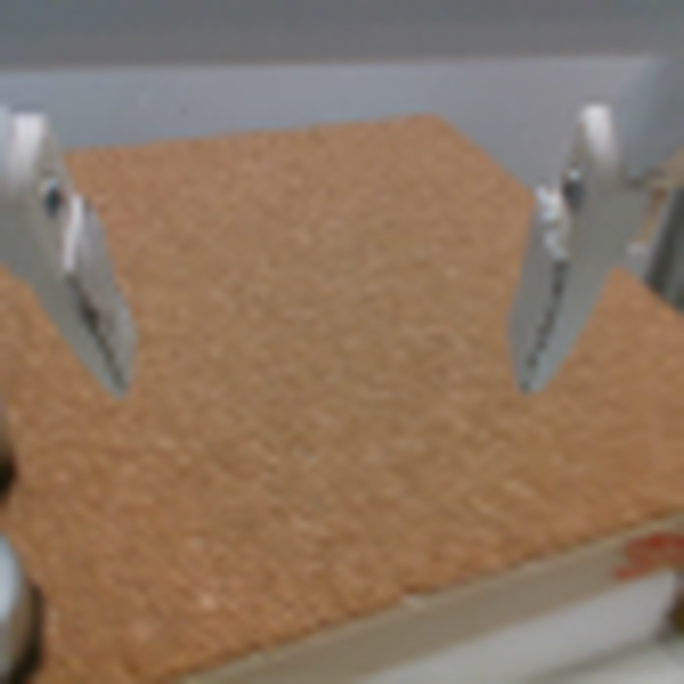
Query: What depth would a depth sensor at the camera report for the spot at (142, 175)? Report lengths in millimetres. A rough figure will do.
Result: about 556 mm
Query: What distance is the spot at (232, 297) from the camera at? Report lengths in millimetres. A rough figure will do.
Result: about 454 mm
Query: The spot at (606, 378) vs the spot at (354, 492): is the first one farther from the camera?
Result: yes
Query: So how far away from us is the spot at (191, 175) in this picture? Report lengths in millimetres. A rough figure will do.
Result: about 560 mm
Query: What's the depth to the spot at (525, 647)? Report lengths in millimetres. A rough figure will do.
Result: about 381 mm
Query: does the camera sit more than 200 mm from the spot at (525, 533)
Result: yes
